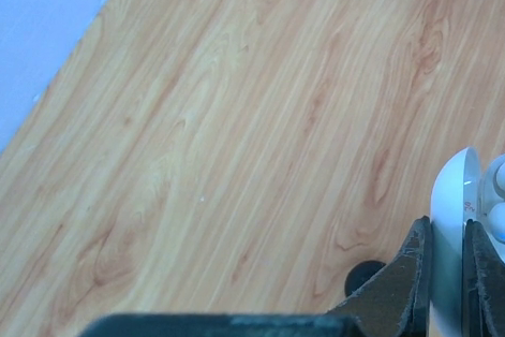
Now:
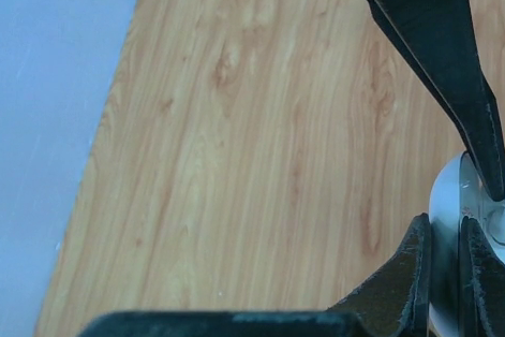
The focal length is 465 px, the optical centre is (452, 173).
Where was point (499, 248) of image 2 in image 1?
moved
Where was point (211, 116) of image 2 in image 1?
[243, 17]
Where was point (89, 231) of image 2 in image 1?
[76, 93]
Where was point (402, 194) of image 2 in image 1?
[422, 156]
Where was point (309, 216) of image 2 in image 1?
[319, 149]
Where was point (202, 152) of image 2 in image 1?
[222, 50]
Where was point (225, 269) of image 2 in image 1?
[215, 176]
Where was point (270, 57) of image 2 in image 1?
out of view
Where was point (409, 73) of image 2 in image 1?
[461, 39]
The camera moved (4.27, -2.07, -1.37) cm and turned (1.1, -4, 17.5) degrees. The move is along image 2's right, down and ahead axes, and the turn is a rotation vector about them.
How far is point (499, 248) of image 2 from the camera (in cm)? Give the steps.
In image 1: it moved, so can't triangulate
Depth ~ 15.1 cm
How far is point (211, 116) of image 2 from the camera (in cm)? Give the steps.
In image 1: (243, 17)
Lens distortion: small
With the camera's turn undone = (243, 17) rotated by (-1.1, 4, -17.5) degrees = (247, 94)
Parallax in x = 247 - 211 = 36 px
Pixels from centre = 247 - 452 = -205 px
Depth = (focal length * move right - pixels from centre * move ahead) / parallax = (465 * 4.27 - (-205) * (-1.37)) / 36 = (1985.55 - 280.85) / 36 = 1704.7 / 36 = 47.4 cm
